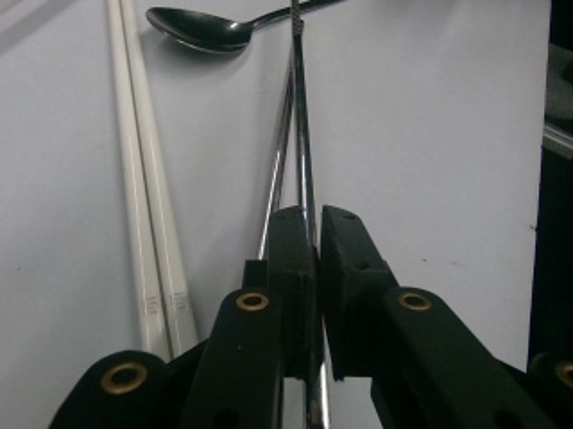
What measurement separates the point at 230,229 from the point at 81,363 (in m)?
0.061

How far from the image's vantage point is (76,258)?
0.122 m

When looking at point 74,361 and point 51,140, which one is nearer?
point 74,361

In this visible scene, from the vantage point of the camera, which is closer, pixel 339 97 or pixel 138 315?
pixel 138 315

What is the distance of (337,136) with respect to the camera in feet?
0.553

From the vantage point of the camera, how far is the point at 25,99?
14.5cm

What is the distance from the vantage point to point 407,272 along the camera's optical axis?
0.144 meters

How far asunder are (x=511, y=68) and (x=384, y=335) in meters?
0.215

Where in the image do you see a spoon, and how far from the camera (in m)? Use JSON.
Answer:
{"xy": [205, 31], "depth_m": 0.169}

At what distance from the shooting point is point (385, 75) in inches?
7.65

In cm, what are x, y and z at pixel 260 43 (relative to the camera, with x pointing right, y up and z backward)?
(-1.3, 8.3, -18.7)

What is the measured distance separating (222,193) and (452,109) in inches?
4.86

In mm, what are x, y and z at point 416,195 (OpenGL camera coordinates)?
(53, 8, -162)

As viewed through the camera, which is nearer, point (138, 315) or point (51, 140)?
point (138, 315)

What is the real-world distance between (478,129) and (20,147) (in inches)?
7.72

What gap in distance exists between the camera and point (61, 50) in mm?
160

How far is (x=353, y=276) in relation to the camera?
0.237 feet

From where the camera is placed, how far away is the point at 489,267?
5.99 inches
